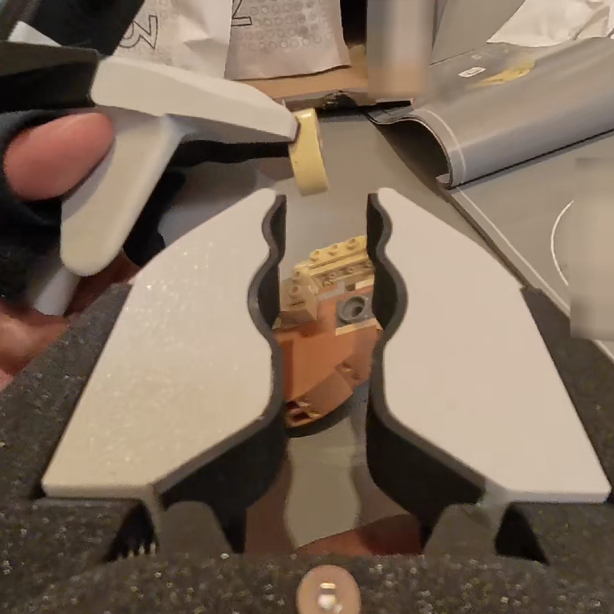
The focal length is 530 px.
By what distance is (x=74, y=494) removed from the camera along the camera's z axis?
0.220 feet

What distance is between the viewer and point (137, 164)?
136mm

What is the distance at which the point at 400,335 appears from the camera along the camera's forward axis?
0.085 meters

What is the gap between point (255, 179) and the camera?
17.3 cm

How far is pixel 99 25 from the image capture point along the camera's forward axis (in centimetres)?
21.9

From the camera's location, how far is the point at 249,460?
74 mm

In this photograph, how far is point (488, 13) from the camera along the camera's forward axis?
1.396 ft
